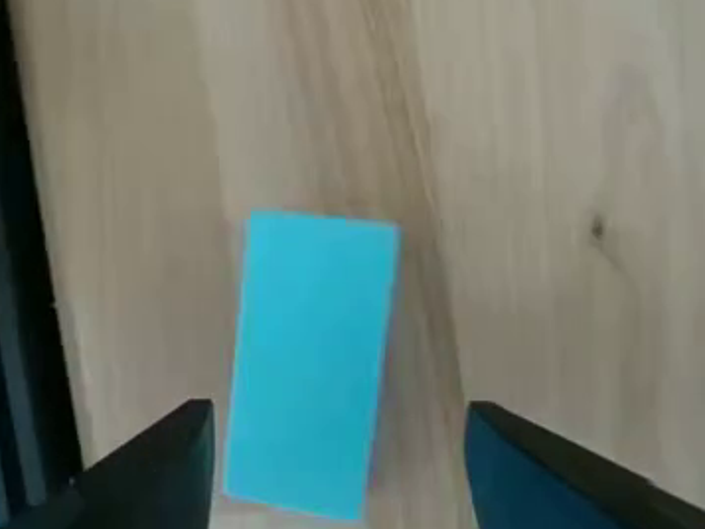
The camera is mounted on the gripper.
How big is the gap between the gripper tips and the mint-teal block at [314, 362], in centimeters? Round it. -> 2 centimeters
